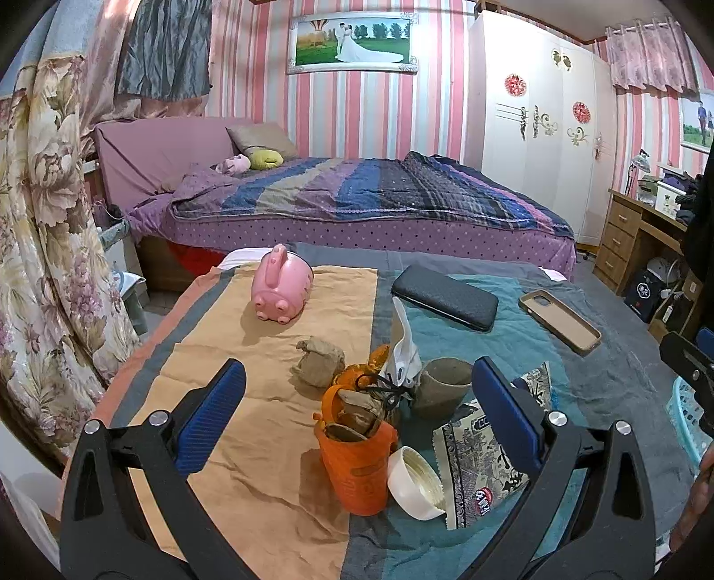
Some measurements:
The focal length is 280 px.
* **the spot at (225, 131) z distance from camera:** 196.0 cm
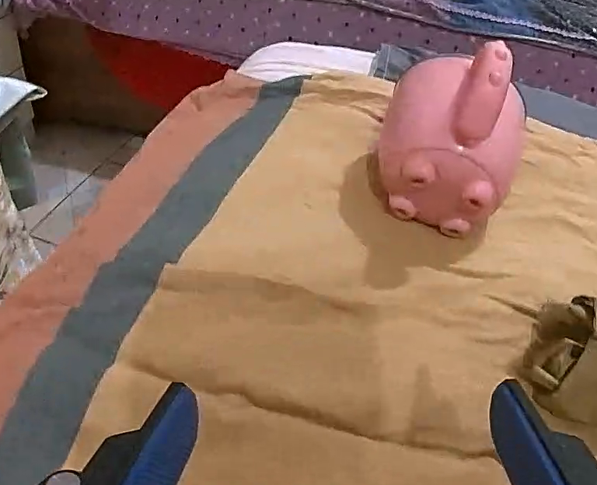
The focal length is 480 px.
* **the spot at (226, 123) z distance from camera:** 29.9 cm
